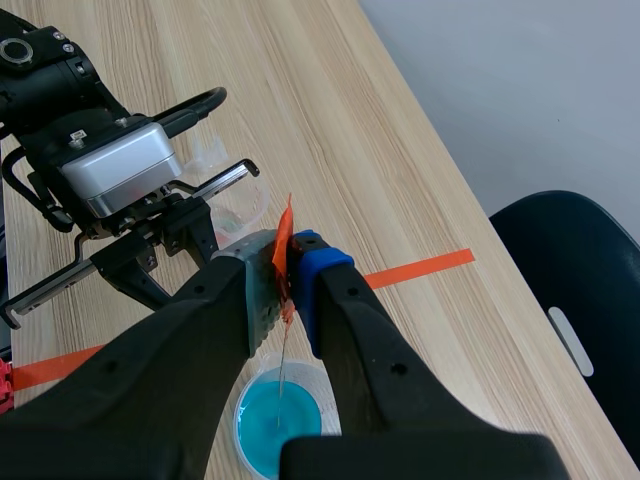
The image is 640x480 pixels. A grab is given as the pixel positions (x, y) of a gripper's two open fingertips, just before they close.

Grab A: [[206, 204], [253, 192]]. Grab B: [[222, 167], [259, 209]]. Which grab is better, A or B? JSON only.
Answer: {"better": "B", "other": "too_narrow"}

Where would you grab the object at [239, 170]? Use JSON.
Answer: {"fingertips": [[185, 208], [269, 185]]}

